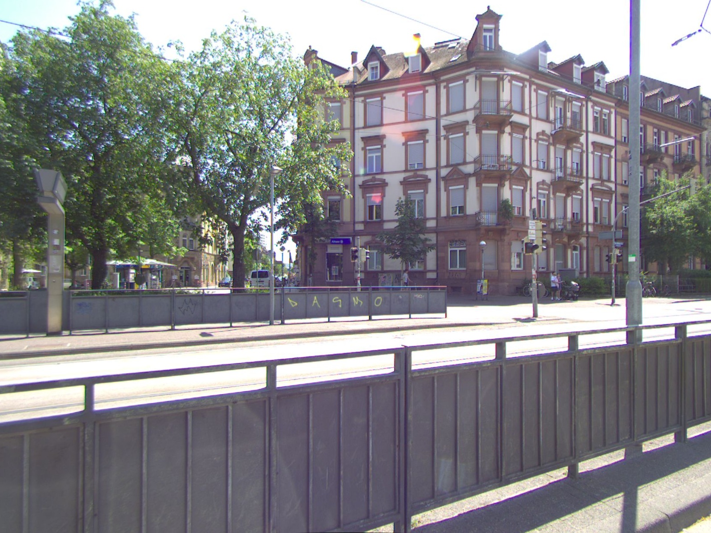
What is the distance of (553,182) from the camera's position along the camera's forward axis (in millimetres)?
33285

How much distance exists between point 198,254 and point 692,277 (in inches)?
2359

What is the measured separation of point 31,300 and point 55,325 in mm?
689

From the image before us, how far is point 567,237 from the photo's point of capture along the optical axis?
113 ft

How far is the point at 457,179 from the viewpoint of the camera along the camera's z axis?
3125 centimetres

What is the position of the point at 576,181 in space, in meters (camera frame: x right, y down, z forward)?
(16.97, -6.24, 33.73)

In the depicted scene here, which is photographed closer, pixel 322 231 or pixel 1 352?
pixel 1 352

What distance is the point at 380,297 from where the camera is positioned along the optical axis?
45.2 feet

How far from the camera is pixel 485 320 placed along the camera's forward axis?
13366 mm

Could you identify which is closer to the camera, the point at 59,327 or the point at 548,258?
the point at 59,327

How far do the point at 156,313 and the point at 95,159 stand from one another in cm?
1403

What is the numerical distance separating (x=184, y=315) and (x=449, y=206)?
2443 centimetres

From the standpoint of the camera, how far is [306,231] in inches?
1359

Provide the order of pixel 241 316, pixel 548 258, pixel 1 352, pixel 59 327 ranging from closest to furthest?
pixel 1 352
pixel 59 327
pixel 241 316
pixel 548 258

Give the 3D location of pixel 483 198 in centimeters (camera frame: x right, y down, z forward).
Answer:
(901, -456, 3083)

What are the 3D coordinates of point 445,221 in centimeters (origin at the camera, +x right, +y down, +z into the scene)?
(654, -312, 3173)

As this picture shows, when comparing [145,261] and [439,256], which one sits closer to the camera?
[439,256]

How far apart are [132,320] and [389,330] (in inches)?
246

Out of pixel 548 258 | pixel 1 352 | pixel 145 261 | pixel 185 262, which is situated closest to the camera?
pixel 1 352

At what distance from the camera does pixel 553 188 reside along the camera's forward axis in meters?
33.7

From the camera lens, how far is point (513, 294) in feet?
94.8

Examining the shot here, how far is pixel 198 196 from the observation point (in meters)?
19.5

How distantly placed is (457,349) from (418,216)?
21130 millimetres
